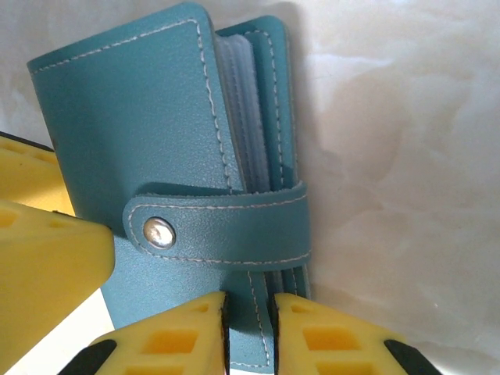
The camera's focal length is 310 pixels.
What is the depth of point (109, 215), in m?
0.097
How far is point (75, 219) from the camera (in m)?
0.081
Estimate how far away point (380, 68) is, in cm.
7.0
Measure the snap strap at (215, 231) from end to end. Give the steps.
Physical size ≈ 5.1 cm
Opposite edges: (129, 239), (309, 224)
Size in the image = √((309 - 129)² + (239 - 224)²) = 181 px
